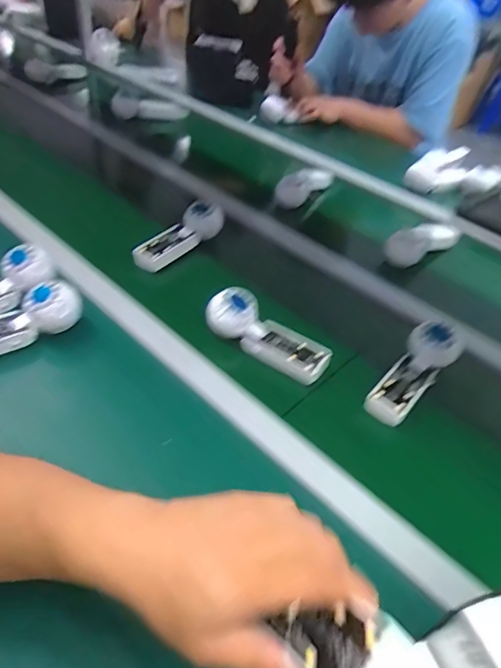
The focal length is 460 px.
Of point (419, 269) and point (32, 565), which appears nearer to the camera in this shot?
point (32, 565)

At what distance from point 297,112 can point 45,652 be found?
1.323 metres

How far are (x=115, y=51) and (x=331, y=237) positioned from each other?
3.960 feet

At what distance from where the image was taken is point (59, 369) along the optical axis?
1.805 ft

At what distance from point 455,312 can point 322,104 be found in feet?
2.374

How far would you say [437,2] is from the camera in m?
1.154

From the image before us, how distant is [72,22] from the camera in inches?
78.43

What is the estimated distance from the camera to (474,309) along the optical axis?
913mm

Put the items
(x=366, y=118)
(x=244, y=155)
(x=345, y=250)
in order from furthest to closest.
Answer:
(x=244, y=155) > (x=345, y=250) > (x=366, y=118)

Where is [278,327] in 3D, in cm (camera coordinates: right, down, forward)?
(3.8, -0.9, 61.6)

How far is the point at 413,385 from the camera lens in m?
0.564

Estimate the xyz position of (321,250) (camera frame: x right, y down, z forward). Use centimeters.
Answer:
(22.1, -26.1, 141.8)

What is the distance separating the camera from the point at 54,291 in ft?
1.793

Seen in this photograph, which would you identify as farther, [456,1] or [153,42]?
[153,42]

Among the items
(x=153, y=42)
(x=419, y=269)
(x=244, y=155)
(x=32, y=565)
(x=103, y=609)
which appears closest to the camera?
(x=32, y=565)

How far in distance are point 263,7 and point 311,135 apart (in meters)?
0.395

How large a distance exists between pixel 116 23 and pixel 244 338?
5.768 feet

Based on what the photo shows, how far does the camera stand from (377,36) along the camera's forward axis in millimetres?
1276

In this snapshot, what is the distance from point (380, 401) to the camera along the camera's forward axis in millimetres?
543

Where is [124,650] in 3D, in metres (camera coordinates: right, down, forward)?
(-0.094, 0.235, 0.339)

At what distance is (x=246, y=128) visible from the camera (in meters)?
1.328

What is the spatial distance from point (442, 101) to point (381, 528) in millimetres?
1206
